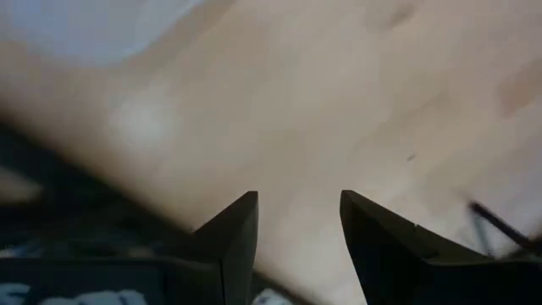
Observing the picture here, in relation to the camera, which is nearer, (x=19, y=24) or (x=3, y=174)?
(x=19, y=24)

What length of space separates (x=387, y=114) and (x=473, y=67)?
8.2cm

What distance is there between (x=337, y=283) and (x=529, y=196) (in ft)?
0.919

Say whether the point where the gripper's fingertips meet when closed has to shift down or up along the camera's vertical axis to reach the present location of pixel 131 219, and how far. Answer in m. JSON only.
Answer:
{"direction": "down", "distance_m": 0.030}

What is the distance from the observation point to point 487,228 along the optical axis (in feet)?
1.237

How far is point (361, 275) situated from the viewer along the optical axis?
87mm

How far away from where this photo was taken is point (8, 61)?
0.149 metres

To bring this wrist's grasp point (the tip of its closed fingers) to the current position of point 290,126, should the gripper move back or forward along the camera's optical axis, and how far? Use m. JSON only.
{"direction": "forward", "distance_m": 0.105}

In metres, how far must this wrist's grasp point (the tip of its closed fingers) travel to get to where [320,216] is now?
0.178

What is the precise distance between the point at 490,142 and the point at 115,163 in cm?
35.3

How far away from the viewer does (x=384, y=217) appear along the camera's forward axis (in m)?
0.080

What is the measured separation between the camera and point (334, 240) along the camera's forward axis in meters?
0.303

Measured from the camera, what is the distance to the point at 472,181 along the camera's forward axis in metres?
0.312

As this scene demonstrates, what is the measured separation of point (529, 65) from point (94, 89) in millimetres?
349

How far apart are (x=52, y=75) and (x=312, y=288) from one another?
33.4 centimetres

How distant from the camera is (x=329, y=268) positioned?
32.9cm

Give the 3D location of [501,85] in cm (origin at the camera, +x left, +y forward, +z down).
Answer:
(-20.9, 24.6, -6.4)

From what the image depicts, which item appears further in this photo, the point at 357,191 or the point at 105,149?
the point at 357,191

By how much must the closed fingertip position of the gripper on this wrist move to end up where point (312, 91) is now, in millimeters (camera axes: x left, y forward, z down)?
(-19, 94, -66)

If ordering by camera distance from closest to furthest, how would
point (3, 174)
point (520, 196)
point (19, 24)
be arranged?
1. point (19, 24)
2. point (3, 174)
3. point (520, 196)

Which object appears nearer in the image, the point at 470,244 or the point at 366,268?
the point at 366,268

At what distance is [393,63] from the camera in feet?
0.682

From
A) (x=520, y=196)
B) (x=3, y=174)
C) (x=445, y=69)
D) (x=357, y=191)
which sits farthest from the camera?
(x=520, y=196)

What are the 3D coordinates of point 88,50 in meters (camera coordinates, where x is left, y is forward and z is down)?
(0.104, 0.155, -0.060)

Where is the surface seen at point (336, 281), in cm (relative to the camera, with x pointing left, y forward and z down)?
(-8.3, 34.8, 16.0)

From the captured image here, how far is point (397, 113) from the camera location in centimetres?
23.4

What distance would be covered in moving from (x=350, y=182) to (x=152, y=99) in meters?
0.185
